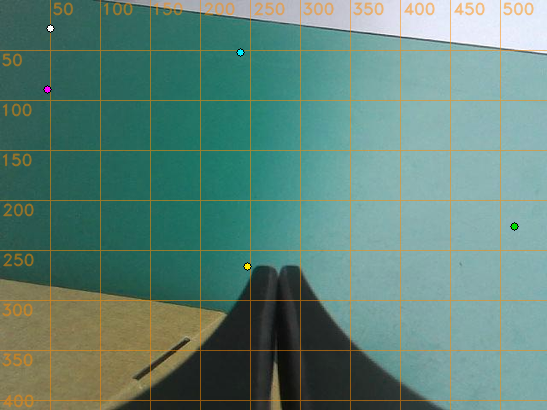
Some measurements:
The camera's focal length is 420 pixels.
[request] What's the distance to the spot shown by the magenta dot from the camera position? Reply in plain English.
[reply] Judging by eye, the spot shown by the magenta dot is 48.0 cm from the camera.
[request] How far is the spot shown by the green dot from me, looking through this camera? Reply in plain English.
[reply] The spot shown by the green dot has a depth from the camera of 34.0 cm.
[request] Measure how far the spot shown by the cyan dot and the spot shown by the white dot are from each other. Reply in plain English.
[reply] The Euclidean distance from the spot shown by the cyan dot to the spot shown by the white dot measures 24.9 cm.
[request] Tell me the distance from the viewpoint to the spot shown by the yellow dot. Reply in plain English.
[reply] The spot shown by the yellow dot sits 36.3 cm from the camera.
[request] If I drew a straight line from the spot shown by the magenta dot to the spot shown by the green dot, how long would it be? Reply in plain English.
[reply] A straight line from the spot shown by the magenta dot to the spot shown by the green dot would be 48.9 cm long.
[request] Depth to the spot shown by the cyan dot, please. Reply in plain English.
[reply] The camera's distance to the spot shown by the cyan dot comes out to 45.6 cm.
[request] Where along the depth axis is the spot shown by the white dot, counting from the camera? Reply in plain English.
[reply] In this image, the depth of the spot shown by the white dot is roughly 52.0 cm.
